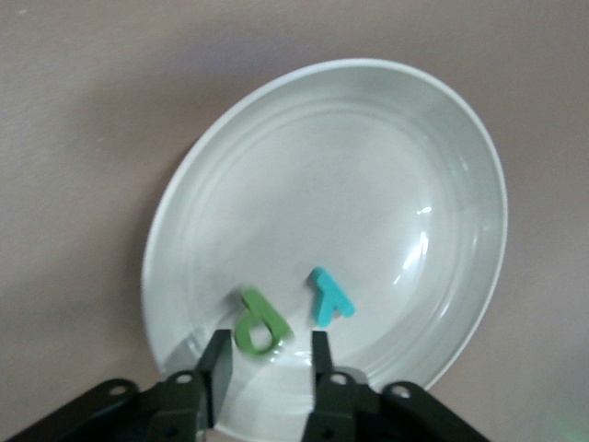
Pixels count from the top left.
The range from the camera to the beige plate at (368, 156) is 0.185 m.
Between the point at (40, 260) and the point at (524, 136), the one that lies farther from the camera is the point at (524, 136).
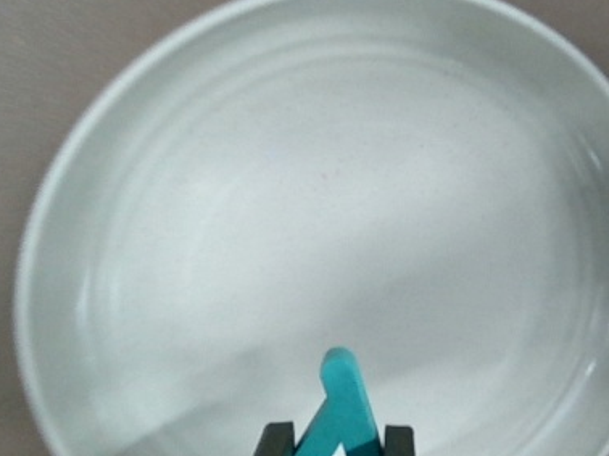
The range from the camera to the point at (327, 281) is 0.206 m.
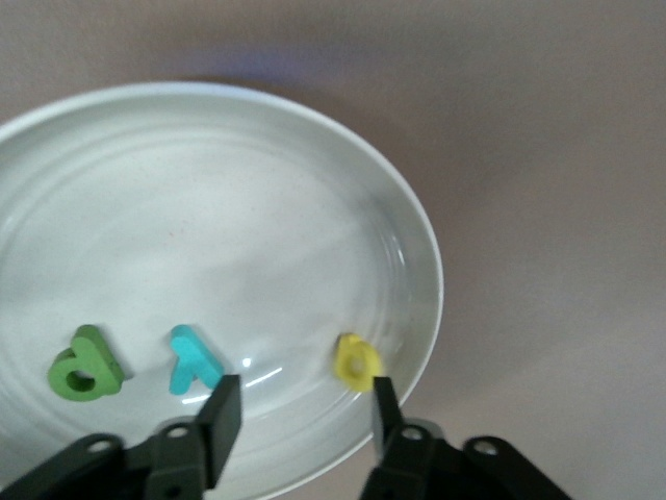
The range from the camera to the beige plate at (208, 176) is 0.147 m.
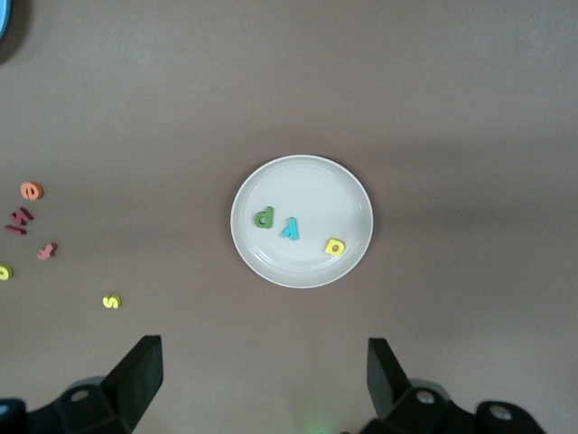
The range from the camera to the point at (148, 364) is 0.135 m.
